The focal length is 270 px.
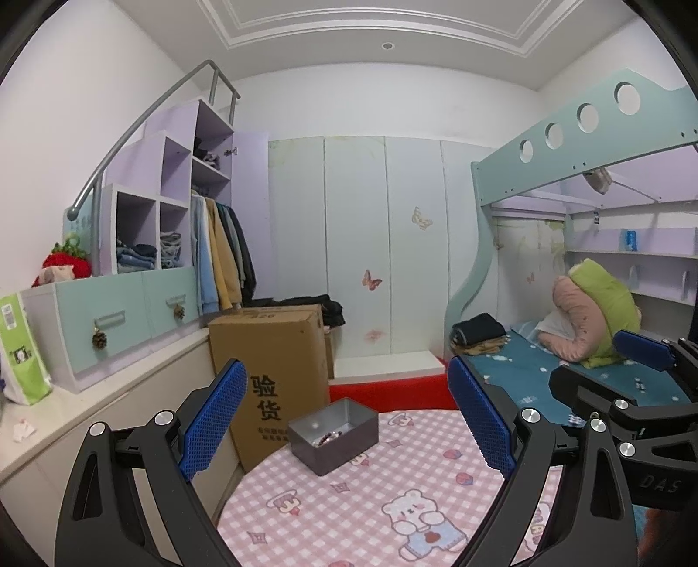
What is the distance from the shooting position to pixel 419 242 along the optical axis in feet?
5.498

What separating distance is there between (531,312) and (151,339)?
2.333 meters

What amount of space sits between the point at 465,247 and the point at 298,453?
1658mm

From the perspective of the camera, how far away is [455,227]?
166.2 cm

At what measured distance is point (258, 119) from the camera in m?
1.564

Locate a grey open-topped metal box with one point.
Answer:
[334,435]

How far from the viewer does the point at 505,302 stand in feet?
5.623

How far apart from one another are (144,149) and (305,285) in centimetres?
123.2

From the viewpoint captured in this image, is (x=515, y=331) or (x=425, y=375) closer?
(x=425, y=375)

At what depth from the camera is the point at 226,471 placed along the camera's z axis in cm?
96.1

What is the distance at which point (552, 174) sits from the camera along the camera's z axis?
836 millimetres

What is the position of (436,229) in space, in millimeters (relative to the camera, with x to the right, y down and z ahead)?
(605, -402, 1665)

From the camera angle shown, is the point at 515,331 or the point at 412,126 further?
the point at 515,331

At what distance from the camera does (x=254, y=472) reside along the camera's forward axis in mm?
368

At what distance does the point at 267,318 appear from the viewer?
1049 millimetres

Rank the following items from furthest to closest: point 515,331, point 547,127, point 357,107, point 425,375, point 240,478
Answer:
point 515,331, point 357,107, point 425,375, point 240,478, point 547,127

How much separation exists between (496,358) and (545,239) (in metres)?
1.094

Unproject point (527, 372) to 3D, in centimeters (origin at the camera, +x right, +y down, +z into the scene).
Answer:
(95.1, 42.4, 111.9)
